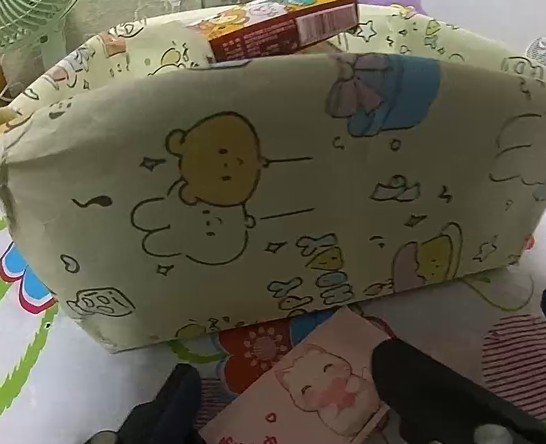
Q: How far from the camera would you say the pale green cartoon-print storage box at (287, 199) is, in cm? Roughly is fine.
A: It's roughly 9 cm from the lens.
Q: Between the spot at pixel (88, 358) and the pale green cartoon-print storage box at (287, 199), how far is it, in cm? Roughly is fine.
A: Approximately 11 cm.
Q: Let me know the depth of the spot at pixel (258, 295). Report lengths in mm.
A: The depth is 112 mm.
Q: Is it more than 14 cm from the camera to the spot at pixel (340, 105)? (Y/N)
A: N
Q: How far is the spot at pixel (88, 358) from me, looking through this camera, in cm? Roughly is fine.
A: About 13 cm.
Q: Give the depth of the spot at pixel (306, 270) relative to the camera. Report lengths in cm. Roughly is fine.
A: Approximately 11 cm.
